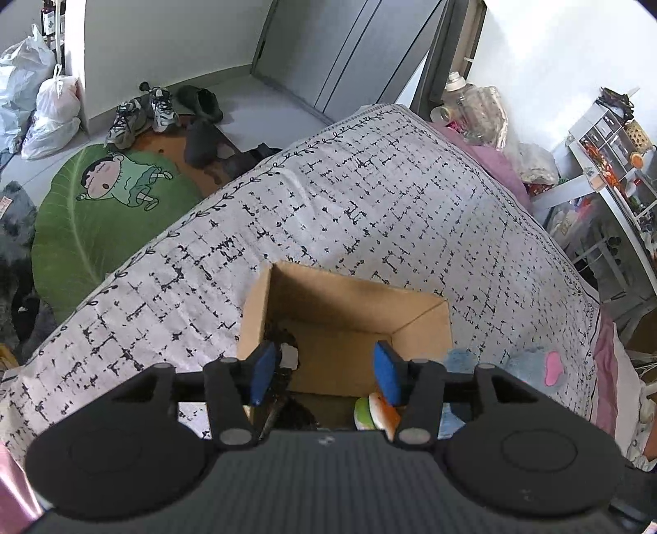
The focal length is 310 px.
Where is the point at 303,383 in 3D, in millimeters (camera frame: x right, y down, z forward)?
(-20, 100, 268)

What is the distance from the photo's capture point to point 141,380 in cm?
7.8

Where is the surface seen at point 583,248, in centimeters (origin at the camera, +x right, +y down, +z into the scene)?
(98.4, -9.9, 85.6)

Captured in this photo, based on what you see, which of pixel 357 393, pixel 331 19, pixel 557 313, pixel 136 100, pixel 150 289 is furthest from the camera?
pixel 331 19

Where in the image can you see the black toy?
[283,345]

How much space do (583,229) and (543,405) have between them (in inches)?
46.56

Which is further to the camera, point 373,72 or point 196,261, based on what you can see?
point 373,72

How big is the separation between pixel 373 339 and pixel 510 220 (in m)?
0.48

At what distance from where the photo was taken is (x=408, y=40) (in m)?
0.91

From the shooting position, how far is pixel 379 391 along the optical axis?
28.5cm

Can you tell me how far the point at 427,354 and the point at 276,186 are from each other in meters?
0.26

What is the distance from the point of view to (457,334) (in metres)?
0.37

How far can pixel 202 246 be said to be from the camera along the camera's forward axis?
11.49 inches

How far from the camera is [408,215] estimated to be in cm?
44.9

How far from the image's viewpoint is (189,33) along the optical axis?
0.87 meters

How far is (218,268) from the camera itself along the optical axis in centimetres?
29.0

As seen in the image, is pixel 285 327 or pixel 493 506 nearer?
pixel 493 506

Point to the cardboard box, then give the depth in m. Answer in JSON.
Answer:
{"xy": [419, 320], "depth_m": 0.281}

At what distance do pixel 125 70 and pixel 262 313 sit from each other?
3.952ft
